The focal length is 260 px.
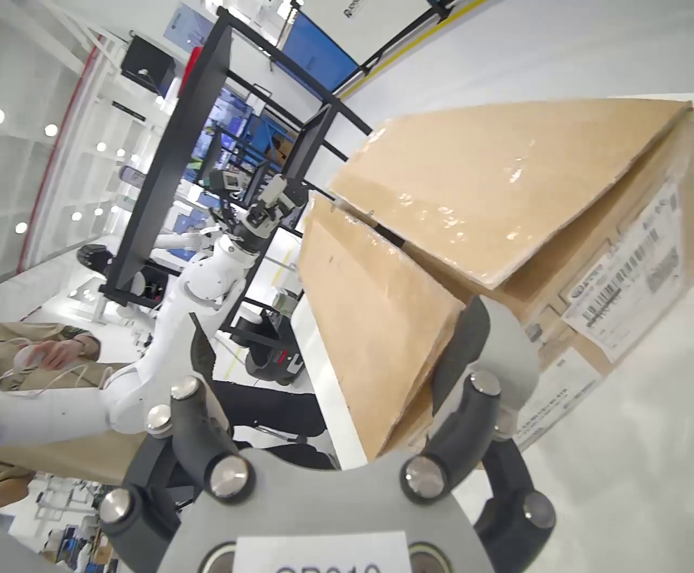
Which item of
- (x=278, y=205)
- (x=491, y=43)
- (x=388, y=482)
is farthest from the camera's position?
(x=491, y=43)

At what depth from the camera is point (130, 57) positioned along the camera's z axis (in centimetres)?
263.2

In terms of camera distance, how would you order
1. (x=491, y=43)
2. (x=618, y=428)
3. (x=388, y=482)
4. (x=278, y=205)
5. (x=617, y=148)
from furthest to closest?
1. (x=491, y=43)
2. (x=278, y=205)
3. (x=618, y=428)
4. (x=617, y=148)
5. (x=388, y=482)

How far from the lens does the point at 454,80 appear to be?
1728 mm

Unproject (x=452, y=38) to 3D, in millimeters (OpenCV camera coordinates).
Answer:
(910, -1932, 1972)

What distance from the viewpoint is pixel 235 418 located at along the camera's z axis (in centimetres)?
100.1

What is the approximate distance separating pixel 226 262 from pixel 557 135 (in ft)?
1.615

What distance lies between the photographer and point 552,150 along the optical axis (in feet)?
0.472

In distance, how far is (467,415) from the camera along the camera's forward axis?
0.215 feet

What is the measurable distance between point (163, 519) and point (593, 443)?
28.1 cm

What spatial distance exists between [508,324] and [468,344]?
14mm

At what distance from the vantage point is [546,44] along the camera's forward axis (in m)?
1.175

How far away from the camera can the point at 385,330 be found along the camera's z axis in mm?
186

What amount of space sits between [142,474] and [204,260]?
49.3cm

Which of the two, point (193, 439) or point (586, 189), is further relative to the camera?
point (586, 189)

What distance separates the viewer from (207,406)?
0.073m

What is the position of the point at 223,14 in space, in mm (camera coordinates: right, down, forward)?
(-273, -619, 566)

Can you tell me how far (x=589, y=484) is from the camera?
17.9 centimetres

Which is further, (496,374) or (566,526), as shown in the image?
(566,526)

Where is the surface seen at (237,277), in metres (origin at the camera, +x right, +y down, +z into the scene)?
(-0.203, -0.002, 0.520)

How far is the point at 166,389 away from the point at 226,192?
468 millimetres

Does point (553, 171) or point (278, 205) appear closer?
point (553, 171)

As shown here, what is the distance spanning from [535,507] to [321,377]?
1.688 feet
